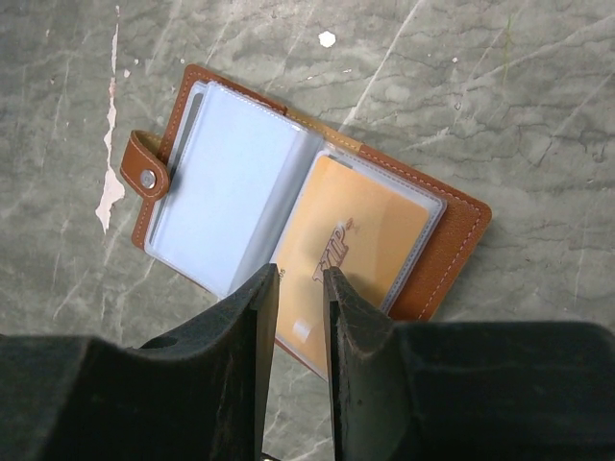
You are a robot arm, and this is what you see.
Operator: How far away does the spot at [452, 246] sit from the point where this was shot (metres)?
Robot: 0.14m
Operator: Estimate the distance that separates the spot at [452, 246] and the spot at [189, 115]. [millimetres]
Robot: 136mm
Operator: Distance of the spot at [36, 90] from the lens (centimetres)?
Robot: 22cm
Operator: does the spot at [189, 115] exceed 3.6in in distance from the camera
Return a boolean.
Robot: true
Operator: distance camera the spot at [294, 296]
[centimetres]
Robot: 17cm
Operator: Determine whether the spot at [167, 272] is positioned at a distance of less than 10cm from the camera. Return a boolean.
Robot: false
